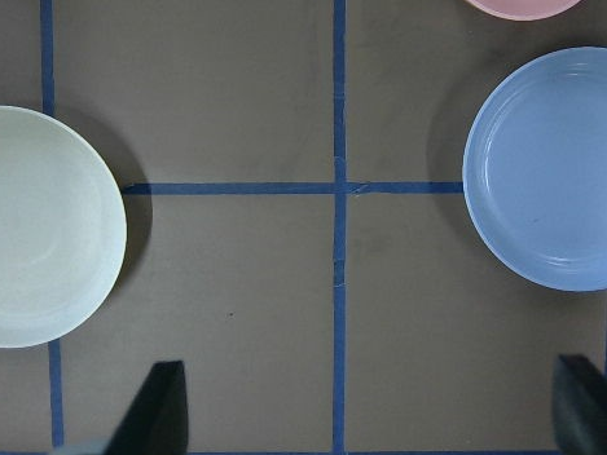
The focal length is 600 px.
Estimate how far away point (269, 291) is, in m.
0.520
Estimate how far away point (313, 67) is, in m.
0.508
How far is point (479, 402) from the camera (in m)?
0.529
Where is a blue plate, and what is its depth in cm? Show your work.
Position in the image: (584, 164)
Endpoints: (584, 48), (584, 290)
Size in the image = 290 - 48 = 242 px
Real size ≈ 20.1 cm
Depth = focal length × real size / size in the image = 600 × 20.1 / 242 = 49.8 cm
